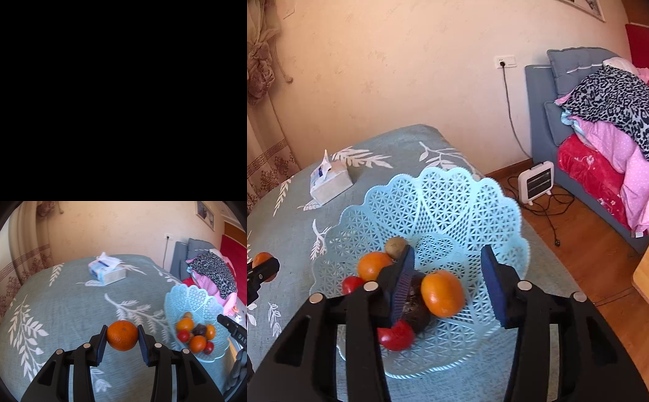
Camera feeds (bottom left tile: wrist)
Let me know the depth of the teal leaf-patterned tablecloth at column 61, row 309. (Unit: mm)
The camera is separated from the teal leaf-patterned tablecloth at column 61, row 309 by 223 millimetres.

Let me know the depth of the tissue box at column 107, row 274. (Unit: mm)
The camera is separated from the tissue box at column 107, row 274 by 280 millimetres.

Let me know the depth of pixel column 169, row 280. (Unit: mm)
The camera is separated from pixel column 169, row 280 by 340 millimetres.

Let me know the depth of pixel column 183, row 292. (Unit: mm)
The camera is separated from pixel column 183, row 292 by 229 millimetres.

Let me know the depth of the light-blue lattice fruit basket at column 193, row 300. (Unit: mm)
The camera is separated from the light-blue lattice fruit basket at column 193, row 300 by 228 millimetres.

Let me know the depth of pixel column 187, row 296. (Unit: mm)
The camera is separated from pixel column 187, row 296 by 231 millimetres.

